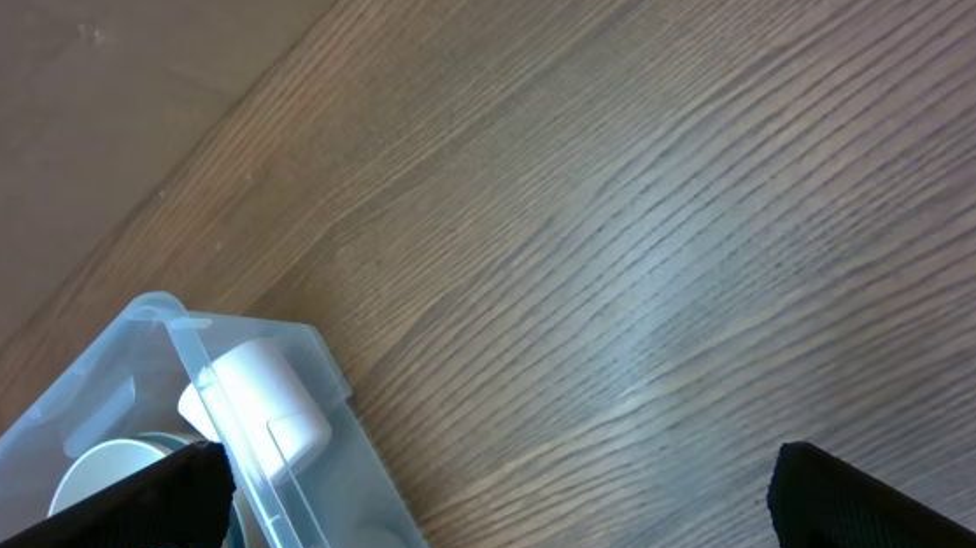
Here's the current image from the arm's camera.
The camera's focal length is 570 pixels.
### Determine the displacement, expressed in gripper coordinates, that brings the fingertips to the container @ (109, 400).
Left 0.264m, down 0.172m, forward 0.240m.

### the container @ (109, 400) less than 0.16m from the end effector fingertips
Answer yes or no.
No.

